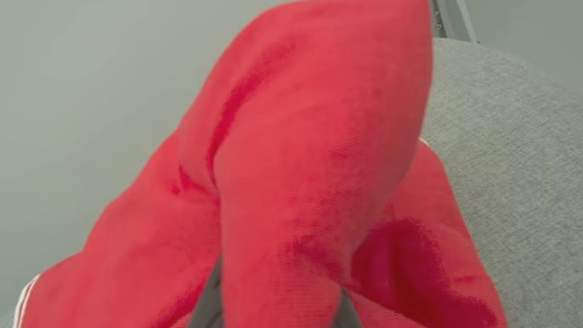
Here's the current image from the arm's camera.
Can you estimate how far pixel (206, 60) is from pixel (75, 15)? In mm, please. Roughly 160 mm in a straight line.
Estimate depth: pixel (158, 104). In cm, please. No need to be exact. The camera is 56 cm from pixel (158, 104).
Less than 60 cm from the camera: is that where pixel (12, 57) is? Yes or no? yes
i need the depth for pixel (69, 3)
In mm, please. Its depth is about 439 mm.
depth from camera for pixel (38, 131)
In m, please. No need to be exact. It's 0.51 m away.
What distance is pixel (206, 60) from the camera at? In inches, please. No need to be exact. It's 21 in away.
